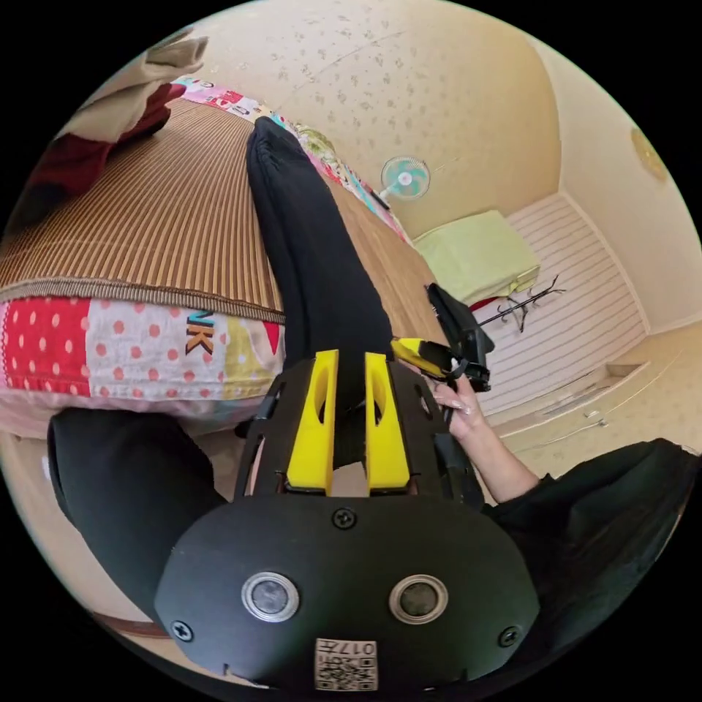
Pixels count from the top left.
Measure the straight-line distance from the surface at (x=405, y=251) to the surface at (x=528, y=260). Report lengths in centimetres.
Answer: 172.5 centimetres.
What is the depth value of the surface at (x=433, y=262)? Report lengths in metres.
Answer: 2.074 metres.
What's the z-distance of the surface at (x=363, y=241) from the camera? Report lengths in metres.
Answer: 0.558 metres.
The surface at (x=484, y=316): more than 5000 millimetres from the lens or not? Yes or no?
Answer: No.
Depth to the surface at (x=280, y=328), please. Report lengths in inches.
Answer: 8.5 inches.
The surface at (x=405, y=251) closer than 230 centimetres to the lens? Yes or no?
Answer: Yes.
